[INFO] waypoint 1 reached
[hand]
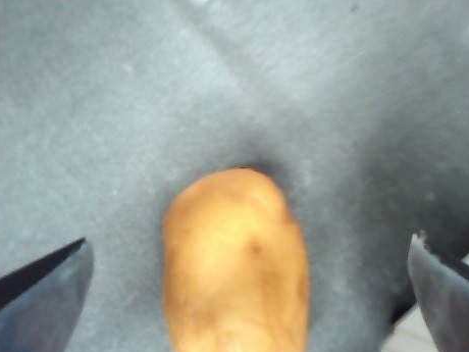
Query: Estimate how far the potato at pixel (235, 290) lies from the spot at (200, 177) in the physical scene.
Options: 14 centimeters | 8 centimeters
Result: 8 centimeters
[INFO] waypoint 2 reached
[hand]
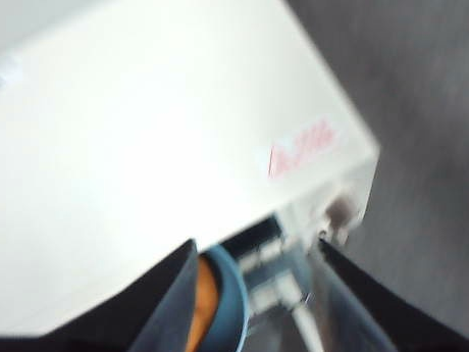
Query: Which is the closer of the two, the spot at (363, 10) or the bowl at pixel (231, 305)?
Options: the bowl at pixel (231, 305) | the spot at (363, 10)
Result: the bowl at pixel (231, 305)
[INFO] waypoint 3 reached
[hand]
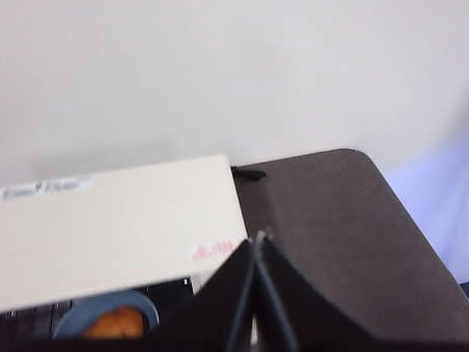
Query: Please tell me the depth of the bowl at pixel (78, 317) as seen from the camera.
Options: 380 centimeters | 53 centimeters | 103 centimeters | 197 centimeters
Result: 53 centimeters
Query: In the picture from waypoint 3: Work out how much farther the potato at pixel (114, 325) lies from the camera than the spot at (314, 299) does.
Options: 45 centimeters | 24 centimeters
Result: 45 centimeters
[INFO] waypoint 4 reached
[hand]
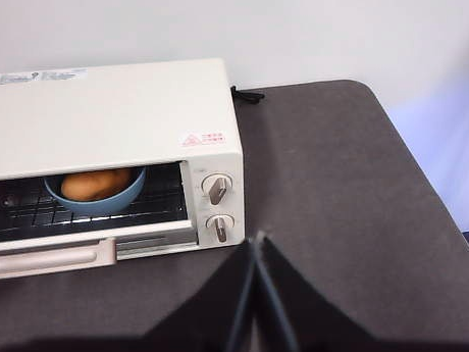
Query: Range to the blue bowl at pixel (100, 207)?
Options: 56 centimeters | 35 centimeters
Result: 56 centimeters
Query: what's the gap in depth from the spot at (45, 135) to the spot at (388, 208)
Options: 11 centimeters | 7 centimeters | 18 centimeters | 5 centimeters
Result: 18 centimeters
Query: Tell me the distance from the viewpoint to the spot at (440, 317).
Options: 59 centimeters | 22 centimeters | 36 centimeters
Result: 59 centimeters
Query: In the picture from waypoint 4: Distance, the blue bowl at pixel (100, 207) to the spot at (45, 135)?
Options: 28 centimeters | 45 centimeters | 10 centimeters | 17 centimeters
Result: 10 centimeters
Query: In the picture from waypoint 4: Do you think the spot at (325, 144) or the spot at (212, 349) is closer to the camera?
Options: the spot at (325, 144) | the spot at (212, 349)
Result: the spot at (212, 349)
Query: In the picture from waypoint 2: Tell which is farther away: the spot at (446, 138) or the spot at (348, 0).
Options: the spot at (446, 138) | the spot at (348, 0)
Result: the spot at (348, 0)
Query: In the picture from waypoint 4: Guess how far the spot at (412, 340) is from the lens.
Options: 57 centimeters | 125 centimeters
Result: 57 centimeters
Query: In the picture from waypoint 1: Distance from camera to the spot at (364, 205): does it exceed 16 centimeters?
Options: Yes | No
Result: Yes
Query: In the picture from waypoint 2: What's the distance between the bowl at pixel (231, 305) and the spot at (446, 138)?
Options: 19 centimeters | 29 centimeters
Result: 29 centimeters
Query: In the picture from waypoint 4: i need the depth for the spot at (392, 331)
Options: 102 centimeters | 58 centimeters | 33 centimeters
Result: 58 centimeters
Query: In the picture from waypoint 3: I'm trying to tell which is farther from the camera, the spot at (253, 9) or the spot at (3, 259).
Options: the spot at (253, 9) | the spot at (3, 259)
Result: the spot at (253, 9)
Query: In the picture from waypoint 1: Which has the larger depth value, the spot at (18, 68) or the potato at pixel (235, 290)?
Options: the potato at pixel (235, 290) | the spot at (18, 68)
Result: the spot at (18, 68)
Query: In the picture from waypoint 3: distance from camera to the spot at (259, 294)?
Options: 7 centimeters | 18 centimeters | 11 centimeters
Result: 11 centimeters
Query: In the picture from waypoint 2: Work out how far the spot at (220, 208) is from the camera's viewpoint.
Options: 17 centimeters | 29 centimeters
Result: 29 centimeters
